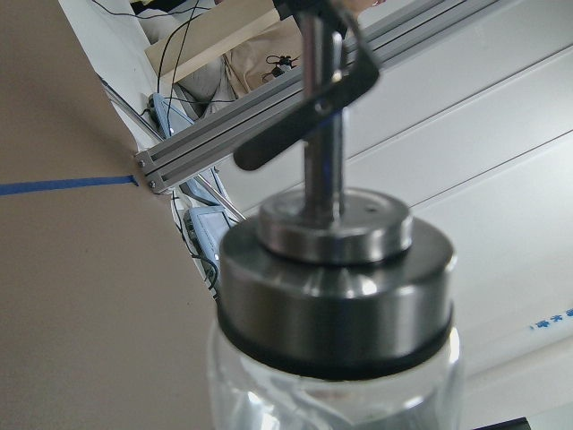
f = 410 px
1. Camera-wise, the spot at pixel (154, 196) or the spot at pixel (535, 272), which is closer? Answer in a sentence.
When the spot at pixel (154, 196) and the spot at pixel (535, 272) are compared by distance to the camera, the closer is the spot at pixel (154, 196).
2. Need the closer of the spot at pixel (546, 100) and the spot at pixel (24, 361) to the camera. Answer in a sentence.
Of the two, the spot at pixel (546, 100) and the spot at pixel (24, 361), the one nearest the camera is the spot at pixel (24, 361).
3. Taking depth into account, what's the distance between the spot at pixel (542, 40) and the spot at pixel (517, 106)? Answer in a sentence.
From the spot at pixel (542, 40) to the spot at pixel (517, 106) it is 0.36 m.
4. Quick one: depth of the spot at pixel (517, 106)? Answer in a sentence.
The spot at pixel (517, 106) has a depth from the camera of 2.29 m.
